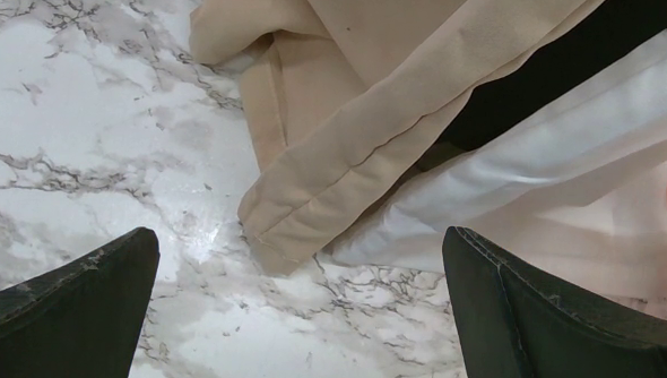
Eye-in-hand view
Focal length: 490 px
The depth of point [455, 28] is 143 mm.
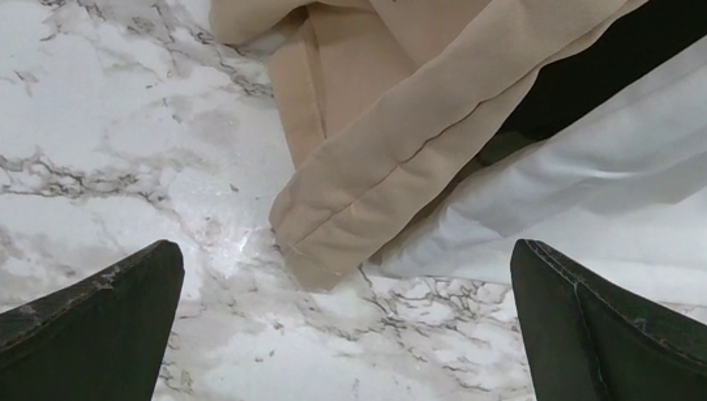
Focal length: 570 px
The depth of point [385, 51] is 331 mm.
